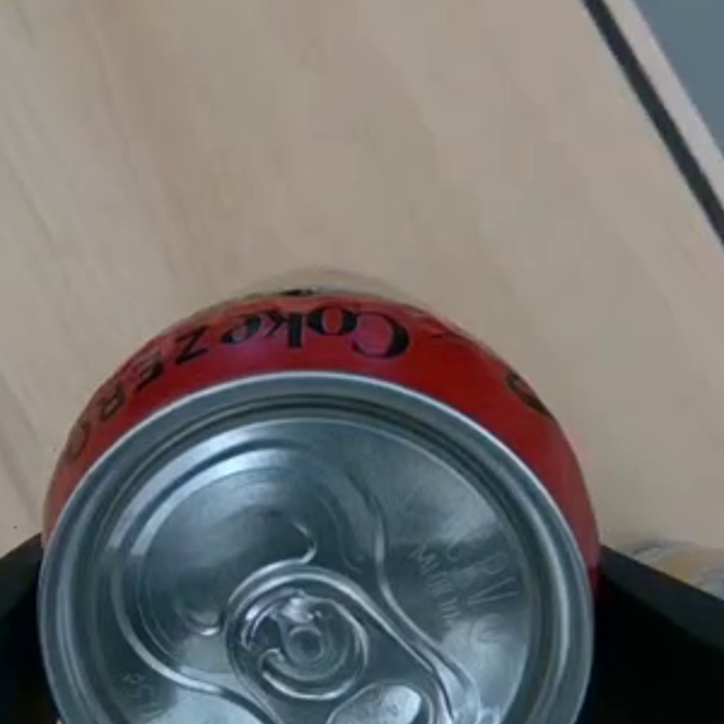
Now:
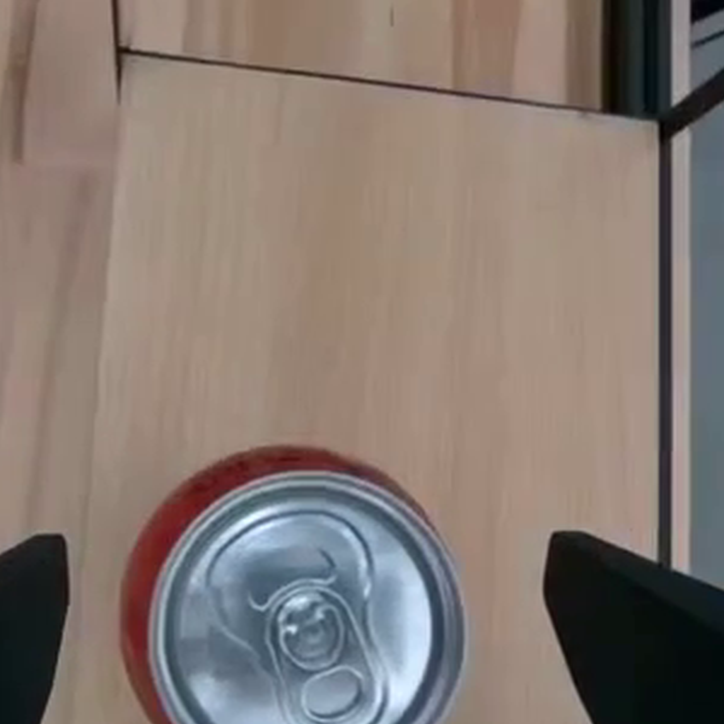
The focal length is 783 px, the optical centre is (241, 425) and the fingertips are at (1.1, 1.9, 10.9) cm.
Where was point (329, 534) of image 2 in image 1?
[285, 479]
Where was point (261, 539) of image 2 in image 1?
[182, 515]
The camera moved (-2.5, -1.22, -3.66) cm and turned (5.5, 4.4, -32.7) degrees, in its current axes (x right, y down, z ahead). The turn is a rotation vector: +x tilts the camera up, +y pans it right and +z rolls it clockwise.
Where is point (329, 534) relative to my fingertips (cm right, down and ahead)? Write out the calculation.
Match in image 1: (285, 479)
Lens distortion: small
With the camera's turn undone = (285, 479) rotated by (-5.5, -4.4, 32.7) degrees = (171, 550)
Disparity in x = 171 - 329 = -158 px
Pixels from centre = 171 - 241 = -70 px
Depth = (focal length * move right - pixels from centre * move ahead) / disparity = (783 * (-2.5) - (-70) * (-3.66)) / (-158) = (-1957.5 - 256.2) / (-158) = -2213.7 / (-158) = 14.0 cm
Right of the camera = (x - centre x) * depth / focal length = (329 - 241) * 14.0 / 783 = 1.6 cm
Down from the camera = (y - centre y) * depth / focal length = (534 - 425) * 14.0 / 783 = 1.9 cm
Offset = (right, down, depth) - fingertips = (1.6, 1.9, 14.0) - (1.1, 1.9, 10.9) = (0.5, 0.0, 3.1) cm
Is that point where the fingertips would close? no
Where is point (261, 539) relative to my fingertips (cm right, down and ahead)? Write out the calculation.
Match in image 1: (182, 515)
Lens distortion: small
With the camera's turn undone = (182, 515) rotated by (-5.5, -4.4, 32.7) degrees = (61, 525)
Disparity in x = 61 - 261 = -200 px
Pixels from centre = 61 - 241 = -180 px
Depth = (focal length * move right - pixels from centre * move ahead) / disparity = (783 * (-2.5) - (-180) * (-3.66)) / (-200) = (-1957.5 - 658.8) / (-200) = -2616.3 / (-200) = 13.1 cm
Right of the camera = (x - centre x) * depth / focal length = (261 - 241) * 13.1 / 783 = 0.3 cm
Down from the camera = (y - centre y) * depth / focal length = (539 - 425) * 13.1 / 783 = 1.9 cm
Offset = (right, down, depth) - fingertips = (0.3, 1.9, 13.1) - (1.1, 1.9, 10.9) = (-0.8, 0.0, 2.2) cm
Is that point where the fingertips would close? no
